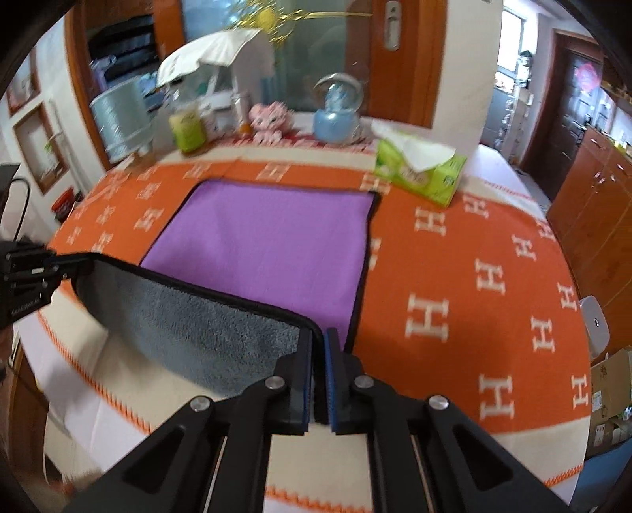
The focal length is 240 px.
From the lens, pixel (429, 304) is about 230 mm away.
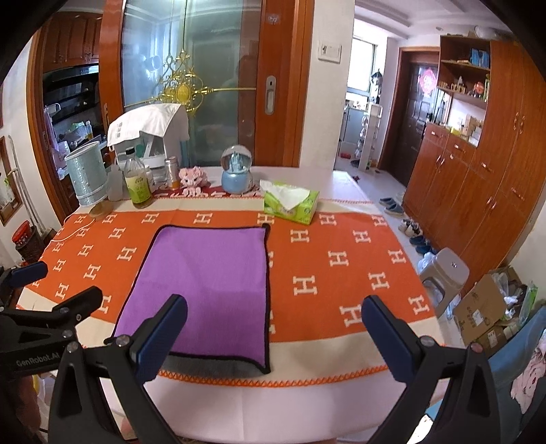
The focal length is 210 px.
From the lens, pixel (275, 323) is about 342 mm away.
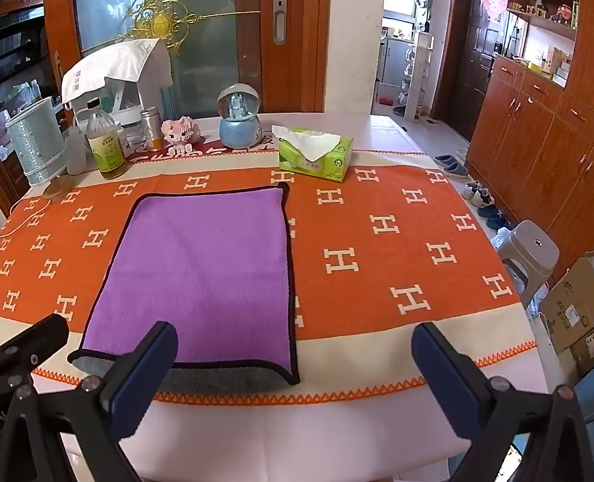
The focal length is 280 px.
From the lens, pixel (181, 427) is about 235 mm away.
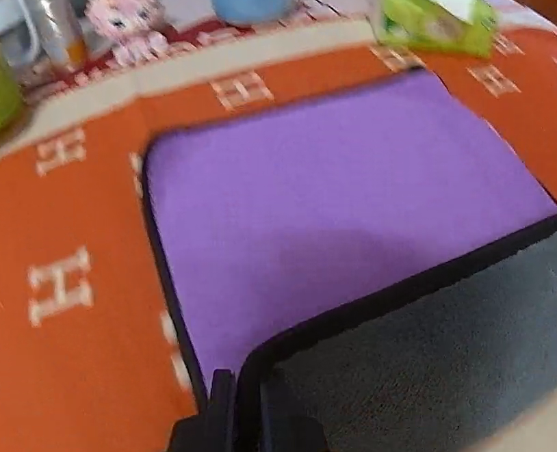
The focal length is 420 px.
From the lens, pixel (412, 93) is about 352 mm away.
